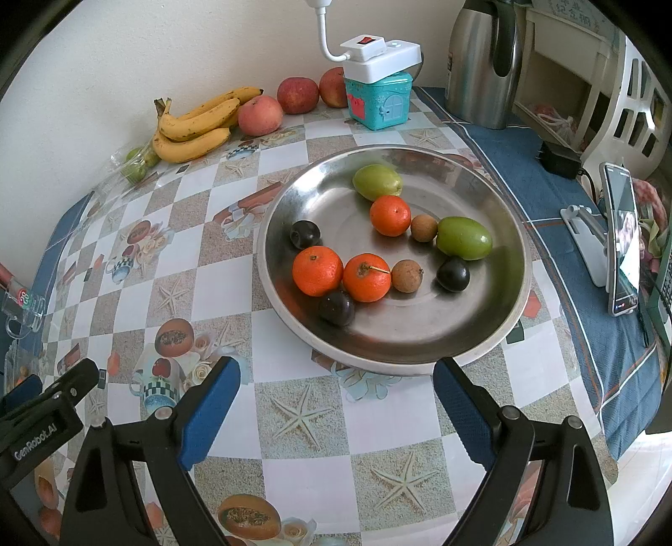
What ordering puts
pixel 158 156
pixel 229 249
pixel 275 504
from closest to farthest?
pixel 275 504, pixel 229 249, pixel 158 156

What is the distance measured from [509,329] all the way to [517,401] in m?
0.06

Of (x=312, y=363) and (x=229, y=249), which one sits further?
(x=229, y=249)

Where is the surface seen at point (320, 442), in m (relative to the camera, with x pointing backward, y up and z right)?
(-0.160, -0.109, -0.010)

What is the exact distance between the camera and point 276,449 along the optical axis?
0.523 feet

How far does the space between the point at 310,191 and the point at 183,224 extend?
0.17 m

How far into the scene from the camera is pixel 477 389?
0.253ft

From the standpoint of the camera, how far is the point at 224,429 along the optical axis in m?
0.17

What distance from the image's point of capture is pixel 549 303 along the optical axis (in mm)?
177

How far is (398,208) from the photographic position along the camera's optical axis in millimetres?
205

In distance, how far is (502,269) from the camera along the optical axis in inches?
7.42

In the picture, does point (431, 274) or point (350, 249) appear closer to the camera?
point (431, 274)

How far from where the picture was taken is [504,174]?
0.837 feet

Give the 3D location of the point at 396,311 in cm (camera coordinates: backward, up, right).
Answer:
(-19.8, -1.7, 4.9)

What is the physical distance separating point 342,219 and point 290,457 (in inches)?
8.40

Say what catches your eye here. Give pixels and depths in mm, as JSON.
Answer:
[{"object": "small fruits", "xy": [365, 277], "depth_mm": 180}]

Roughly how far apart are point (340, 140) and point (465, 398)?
33.5cm

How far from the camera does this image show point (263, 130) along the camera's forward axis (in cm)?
33.0
